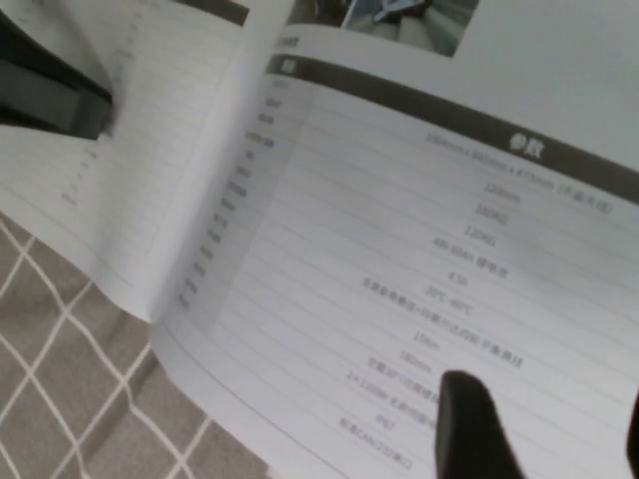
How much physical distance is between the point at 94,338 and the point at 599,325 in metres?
0.209

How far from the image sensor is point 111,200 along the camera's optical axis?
27.3 cm

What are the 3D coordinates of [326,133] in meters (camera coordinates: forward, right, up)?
(0.212, 0.003, 0.042)

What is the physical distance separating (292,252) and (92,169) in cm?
12.2

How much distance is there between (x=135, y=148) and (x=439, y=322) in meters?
0.158

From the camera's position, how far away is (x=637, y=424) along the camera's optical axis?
0.163 m

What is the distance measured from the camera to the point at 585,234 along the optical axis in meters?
0.173

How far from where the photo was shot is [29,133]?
1.004 ft

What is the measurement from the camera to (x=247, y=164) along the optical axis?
231 mm

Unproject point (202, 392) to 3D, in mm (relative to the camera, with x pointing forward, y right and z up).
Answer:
(229, -43, -53)

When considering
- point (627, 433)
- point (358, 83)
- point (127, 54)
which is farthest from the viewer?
point (127, 54)

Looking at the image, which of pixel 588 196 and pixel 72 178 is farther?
pixel 72 178

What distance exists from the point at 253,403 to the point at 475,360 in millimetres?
81

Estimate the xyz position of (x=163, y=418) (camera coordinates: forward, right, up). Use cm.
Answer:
(25.1, -6.4, -6.9)

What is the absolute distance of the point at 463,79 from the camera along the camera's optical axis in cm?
19.3

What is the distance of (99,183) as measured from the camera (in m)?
0.278

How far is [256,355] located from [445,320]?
2.76 inches

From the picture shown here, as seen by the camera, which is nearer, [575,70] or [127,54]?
[575,70]

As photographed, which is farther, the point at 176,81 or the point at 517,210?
the point at 176,81

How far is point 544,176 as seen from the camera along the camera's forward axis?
0.587 ft

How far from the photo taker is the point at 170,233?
255mm

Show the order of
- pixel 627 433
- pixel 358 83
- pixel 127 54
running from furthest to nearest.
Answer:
pixel 127 54 → pixel 358 83 → pixel 627 433
